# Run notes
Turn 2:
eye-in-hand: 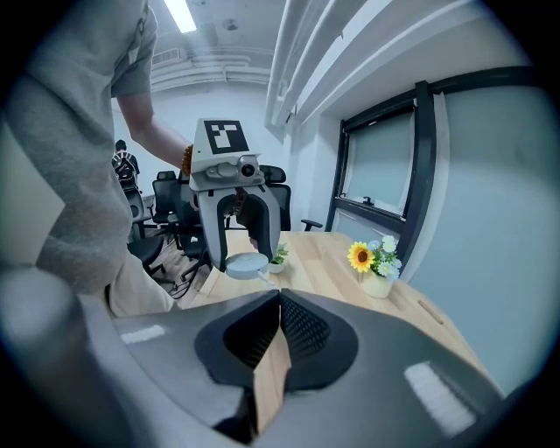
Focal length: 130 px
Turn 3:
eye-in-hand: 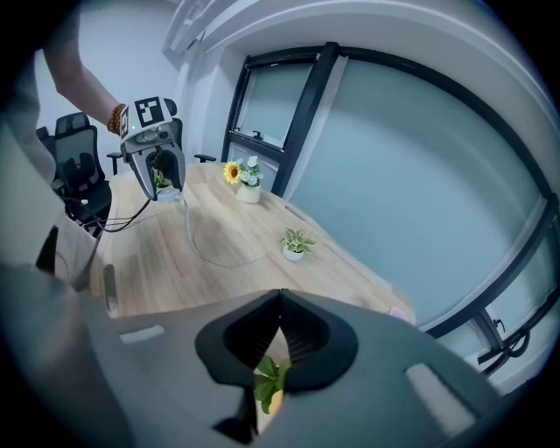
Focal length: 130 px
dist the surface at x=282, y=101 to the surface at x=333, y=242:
108 centimeters
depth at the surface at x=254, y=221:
47 centimeters
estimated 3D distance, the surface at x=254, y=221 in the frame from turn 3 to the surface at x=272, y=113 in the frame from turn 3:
101 centimeters
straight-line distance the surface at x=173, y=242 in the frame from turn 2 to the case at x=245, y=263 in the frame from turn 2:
242 centimeters
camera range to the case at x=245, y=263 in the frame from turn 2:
14 centimeters
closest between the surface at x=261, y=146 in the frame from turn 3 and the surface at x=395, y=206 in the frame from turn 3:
the surface at x=395, y=206 in the frame from turn 3
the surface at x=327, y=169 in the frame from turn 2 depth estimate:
127 centimeters
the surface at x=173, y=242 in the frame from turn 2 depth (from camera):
183 centimeters
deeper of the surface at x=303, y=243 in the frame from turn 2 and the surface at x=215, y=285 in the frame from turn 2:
the surface at x=303, y=243 in the frame from turn 2
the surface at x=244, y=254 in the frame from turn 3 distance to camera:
35 centimeters
